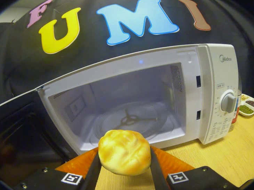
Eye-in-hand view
Query: Range to the white microwave at (213,93)?
Options: 645 millimetres | 314 millimetres | 153 millimetres
Result: 153 millimetres
Query: camera distance: the point at (93,183) less than the point at (147,176)?
Options: No | Yes
Result: Yes
Query: Work out which of the point at (100,132) and the point at (82,60) is closer to the camera.
Options: the point at (100,132) | the point at (82,60)
Result: the point at (100,132)
Query: Now find how far the point at (106,153) is from the point at (147,176).
Options: 147 millimetres | 76 millimetres
Result: 147 millimetres
Query: What's the distance from my viewpoint to the point at (208,55)?
Options: 30 millimetres | 64 millimetres | 286 millimetres | 135 millimetres
Result: 135 millimetres
Query: Say how far the point at (208,55) is from the white microwave at (213,93).
Options: 318 millimetres | 667 millimetres | 151 millimetres | 72 millimetres
Result: 72 millimetres
Query: Of the two, the point at (203,145) and the point at (106,153), which one is farther back?
Options: the point at (203,145) | the point at (106,153)
Result: the point at (203,145)
